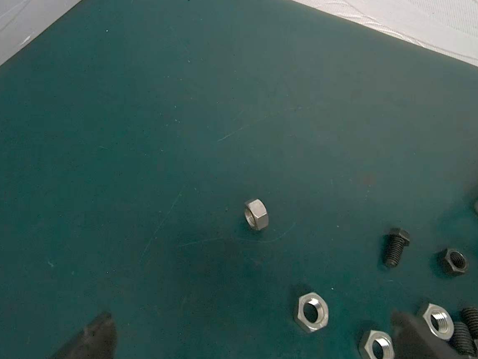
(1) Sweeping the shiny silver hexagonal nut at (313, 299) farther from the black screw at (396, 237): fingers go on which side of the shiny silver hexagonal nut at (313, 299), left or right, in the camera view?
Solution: right
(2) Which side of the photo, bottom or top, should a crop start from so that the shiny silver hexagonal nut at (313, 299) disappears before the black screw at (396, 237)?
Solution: bottom
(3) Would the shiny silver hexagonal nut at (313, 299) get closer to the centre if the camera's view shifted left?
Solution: no
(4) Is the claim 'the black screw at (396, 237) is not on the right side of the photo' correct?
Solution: no
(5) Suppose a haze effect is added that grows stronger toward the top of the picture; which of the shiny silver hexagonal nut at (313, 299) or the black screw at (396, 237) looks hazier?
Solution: the black screw
